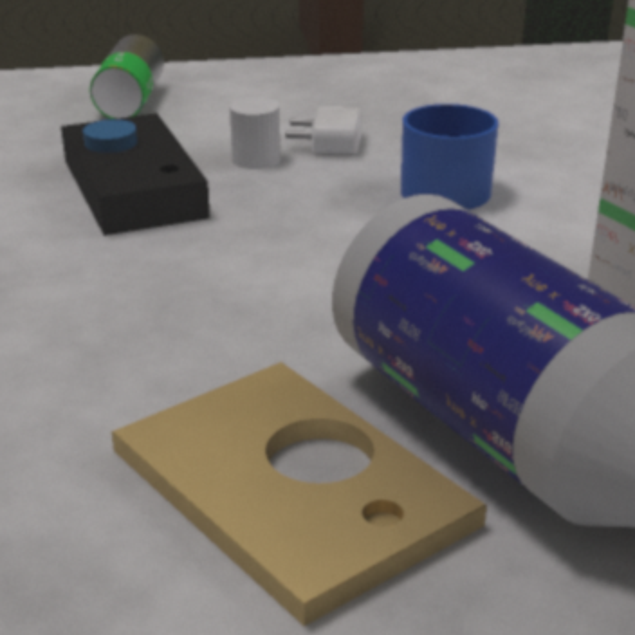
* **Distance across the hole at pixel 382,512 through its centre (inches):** 0.5 inches
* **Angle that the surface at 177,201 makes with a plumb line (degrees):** 0°
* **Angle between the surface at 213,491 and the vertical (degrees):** 90°
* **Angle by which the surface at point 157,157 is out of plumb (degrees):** 89°
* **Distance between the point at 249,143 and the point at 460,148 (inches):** 4.8 inches
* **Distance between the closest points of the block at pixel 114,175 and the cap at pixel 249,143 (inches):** 1.3 inches
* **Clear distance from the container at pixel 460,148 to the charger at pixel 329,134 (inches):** 1.6 inches
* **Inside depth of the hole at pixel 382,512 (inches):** 0.2 inches
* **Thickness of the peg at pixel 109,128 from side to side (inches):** 1.1 inches
